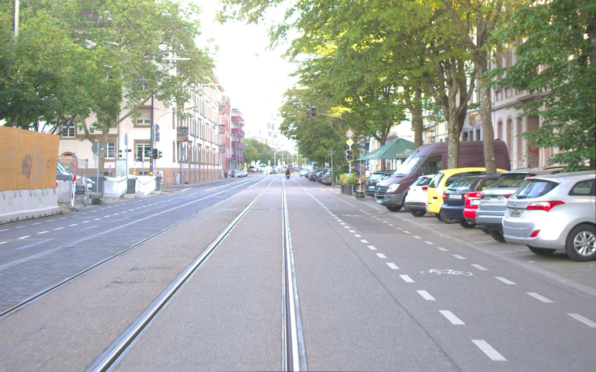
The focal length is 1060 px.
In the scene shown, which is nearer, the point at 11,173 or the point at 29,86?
the point at 11,173

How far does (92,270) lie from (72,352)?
7626mm

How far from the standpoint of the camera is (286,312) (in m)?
11.3

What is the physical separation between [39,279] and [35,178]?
70.4 ft

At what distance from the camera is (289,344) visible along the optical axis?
937cm

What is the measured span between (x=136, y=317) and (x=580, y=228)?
911 centimetres

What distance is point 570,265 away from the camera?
1756cm

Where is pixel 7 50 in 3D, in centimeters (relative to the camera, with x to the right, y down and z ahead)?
(-1337, -607, 4923)

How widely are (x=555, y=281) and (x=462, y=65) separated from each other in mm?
22572

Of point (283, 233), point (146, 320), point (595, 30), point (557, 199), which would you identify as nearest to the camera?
point (146, 320)

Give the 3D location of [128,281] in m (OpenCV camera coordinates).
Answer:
(-2.32, 1.36, 14.75)

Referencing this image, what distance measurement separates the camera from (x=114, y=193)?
52867mm

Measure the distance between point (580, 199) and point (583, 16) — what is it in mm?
4117

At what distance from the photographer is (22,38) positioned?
51.8 m

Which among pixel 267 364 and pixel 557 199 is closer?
pixel 267 364

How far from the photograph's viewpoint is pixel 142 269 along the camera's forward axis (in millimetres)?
16403

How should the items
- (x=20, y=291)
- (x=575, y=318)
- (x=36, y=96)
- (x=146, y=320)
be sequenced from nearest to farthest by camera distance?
(x=146, y=320) → (x=575, y=318) → (x=20, y=291) → (x=36, y=96)

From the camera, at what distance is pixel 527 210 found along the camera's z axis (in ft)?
60.0

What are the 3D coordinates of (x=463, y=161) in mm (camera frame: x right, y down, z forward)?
(5914, -733, 37599)

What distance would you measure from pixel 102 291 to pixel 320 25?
94.2 feet

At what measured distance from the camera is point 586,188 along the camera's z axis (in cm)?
1789

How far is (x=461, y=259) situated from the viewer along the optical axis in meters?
18.9

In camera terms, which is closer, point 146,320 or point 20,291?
point 146,320
